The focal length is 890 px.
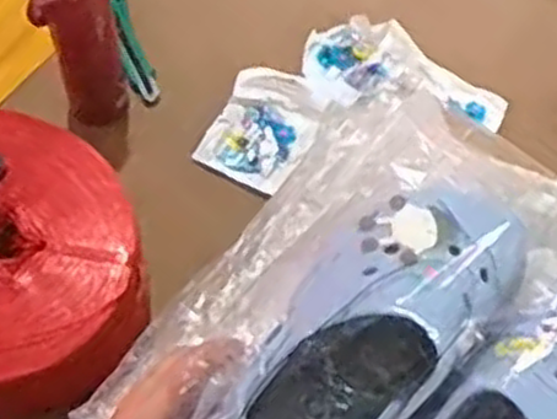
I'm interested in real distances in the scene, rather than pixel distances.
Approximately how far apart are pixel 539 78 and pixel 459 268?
2.111 ft

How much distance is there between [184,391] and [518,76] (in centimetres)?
74.5

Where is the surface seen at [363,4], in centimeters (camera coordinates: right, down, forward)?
(11.2, -26.9, 117.1)

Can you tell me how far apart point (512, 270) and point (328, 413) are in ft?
0.534

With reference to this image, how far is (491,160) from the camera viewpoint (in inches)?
26.26

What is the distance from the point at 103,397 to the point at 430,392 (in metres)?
0.229

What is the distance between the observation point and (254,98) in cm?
97.7

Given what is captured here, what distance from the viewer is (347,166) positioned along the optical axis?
0.627 m

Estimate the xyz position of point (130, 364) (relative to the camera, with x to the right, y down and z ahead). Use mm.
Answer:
(-102, 106, 609)

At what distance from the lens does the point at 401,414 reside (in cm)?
49.3

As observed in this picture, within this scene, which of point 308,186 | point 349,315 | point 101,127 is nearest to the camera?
point 349,315

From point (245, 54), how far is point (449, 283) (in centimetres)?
68.0

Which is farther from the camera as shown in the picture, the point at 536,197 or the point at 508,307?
the point at 536,197

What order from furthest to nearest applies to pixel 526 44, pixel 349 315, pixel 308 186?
1. pixel 526 44
2. pixel 308 186
3. pixel 349 315

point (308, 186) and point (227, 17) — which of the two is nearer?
point (308, 186)

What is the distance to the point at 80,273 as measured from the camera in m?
0.759

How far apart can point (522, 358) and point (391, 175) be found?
14.7 cm

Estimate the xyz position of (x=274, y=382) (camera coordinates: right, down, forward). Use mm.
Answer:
(-2, 97, 499)

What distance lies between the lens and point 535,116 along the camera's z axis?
3.570ft

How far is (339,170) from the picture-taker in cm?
63.3

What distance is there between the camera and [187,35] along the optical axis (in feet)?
3.734

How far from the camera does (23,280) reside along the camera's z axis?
0.758 meters

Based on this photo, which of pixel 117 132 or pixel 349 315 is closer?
pixel 349 315
